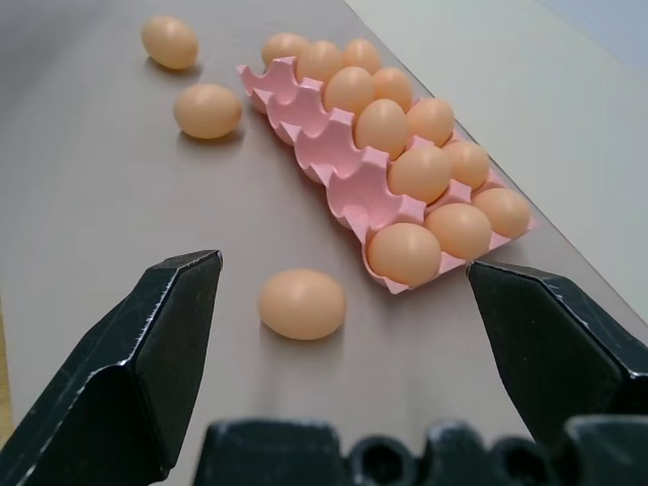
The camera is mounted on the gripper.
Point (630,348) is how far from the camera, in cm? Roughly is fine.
Approximately 6cm.
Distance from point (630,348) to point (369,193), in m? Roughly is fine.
My estimate is 0.21m.
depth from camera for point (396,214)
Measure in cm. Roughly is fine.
The depth is 26cm.
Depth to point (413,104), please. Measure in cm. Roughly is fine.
I'd estimate 33cm.
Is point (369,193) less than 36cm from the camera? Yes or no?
yes
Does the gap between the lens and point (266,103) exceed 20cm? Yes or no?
yes
